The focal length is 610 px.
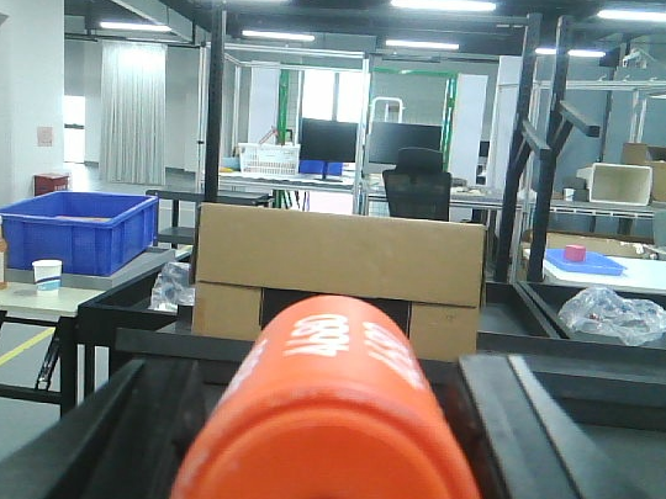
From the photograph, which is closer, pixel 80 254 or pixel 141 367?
pixel 141 367

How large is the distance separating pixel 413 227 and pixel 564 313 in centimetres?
91.1

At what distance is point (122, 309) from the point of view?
1.344 metres

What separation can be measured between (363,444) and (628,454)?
37.26 inches

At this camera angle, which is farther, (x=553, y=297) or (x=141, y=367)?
(x=553, y=297)

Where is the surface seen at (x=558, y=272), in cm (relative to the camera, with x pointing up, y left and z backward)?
(-7.8, -75.5, -209.3)

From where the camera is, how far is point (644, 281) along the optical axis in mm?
2090

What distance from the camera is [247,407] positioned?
0.270 feet

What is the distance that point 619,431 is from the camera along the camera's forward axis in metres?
0.955

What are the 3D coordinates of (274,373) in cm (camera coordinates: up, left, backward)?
(-1.9, 0.9, -9.3)

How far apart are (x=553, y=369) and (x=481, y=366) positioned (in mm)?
1080

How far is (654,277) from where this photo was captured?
2.141 m

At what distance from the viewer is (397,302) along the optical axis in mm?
971

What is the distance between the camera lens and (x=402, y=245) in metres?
0.954

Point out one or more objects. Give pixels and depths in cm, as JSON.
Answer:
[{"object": "cardboard box", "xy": [342, 258], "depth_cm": 95.8}, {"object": "blue crate", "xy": [70, 229], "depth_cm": 149.6}, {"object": "orange cylinder", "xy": [329, 447], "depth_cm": 8.0}]

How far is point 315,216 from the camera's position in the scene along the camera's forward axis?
3.107 feet

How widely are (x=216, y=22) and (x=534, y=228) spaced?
109.2 cm

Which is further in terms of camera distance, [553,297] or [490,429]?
[553,297]
